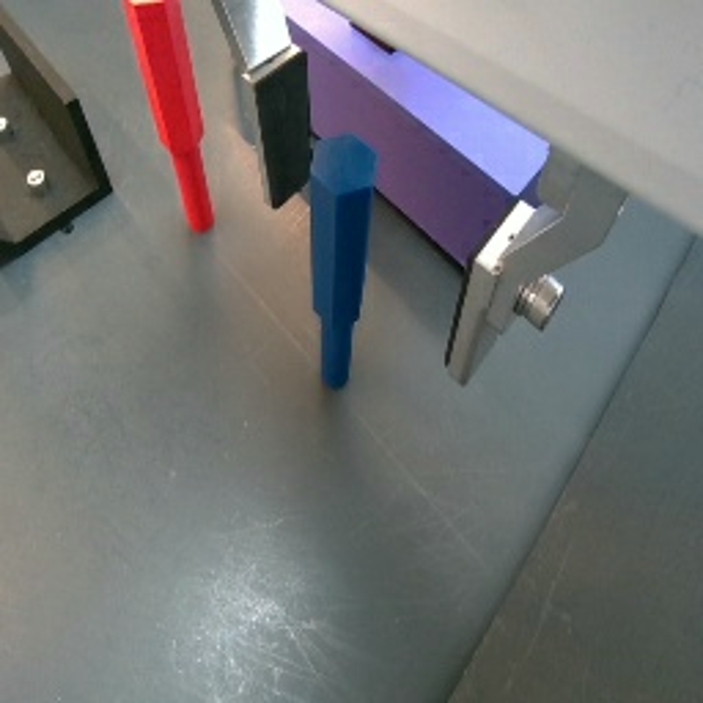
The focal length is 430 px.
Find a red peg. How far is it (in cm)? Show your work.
Pixel: (157, 28)
Edge pixels: (154, 118), (200, 109)
Span in the image = √((200 − 154)² + (118 − 109)²) = 47 px
Physical span ≈ 2.1 cm
Distance = focal length × physical span ÷ span in the image = 430 × 2.1 ÷ 47 = 19.2 cm
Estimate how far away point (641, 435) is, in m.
0.18
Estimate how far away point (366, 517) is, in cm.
19.0
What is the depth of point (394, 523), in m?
0.19
